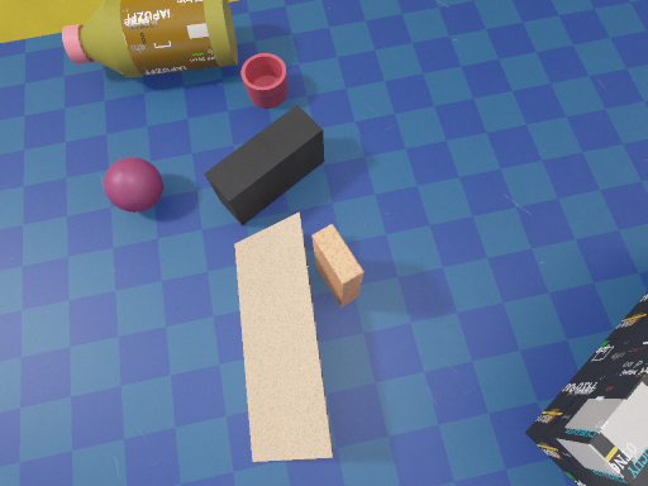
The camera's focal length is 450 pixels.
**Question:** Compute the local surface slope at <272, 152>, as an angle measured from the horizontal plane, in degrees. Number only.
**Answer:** 0

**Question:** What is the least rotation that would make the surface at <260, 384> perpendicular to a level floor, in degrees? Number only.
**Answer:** 51

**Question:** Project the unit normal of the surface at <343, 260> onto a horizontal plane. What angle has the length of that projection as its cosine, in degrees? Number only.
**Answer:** 90

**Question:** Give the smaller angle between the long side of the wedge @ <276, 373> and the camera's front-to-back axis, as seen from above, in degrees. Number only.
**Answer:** 4

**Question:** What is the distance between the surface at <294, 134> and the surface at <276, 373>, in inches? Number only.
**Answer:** 7

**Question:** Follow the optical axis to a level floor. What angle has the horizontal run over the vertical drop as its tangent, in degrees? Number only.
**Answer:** 19

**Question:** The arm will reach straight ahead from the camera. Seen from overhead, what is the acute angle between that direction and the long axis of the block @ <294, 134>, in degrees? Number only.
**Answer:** 52

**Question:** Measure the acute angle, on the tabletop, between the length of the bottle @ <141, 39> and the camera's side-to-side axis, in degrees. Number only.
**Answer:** 7

